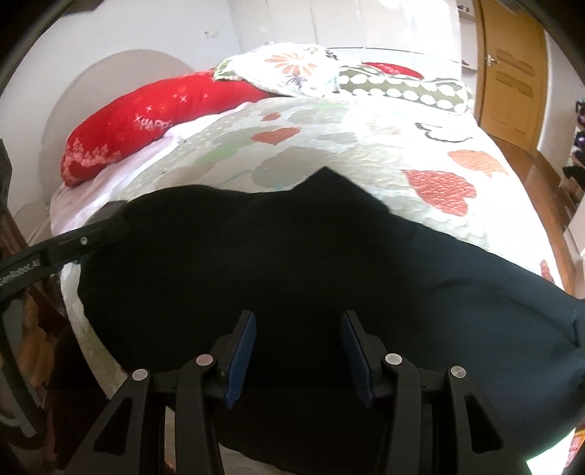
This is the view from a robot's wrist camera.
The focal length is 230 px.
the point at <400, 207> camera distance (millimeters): 195
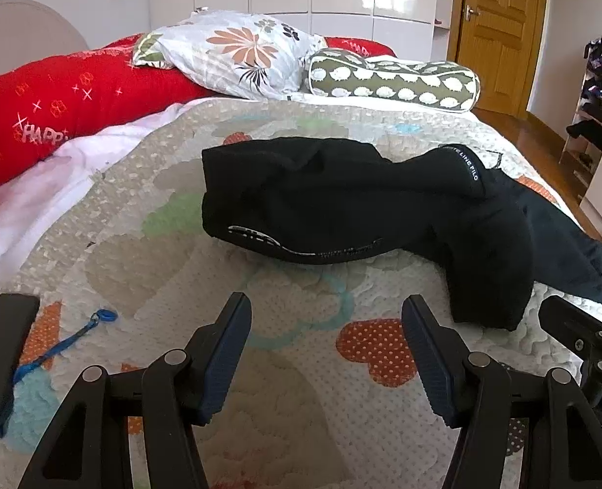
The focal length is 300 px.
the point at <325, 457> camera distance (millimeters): 143
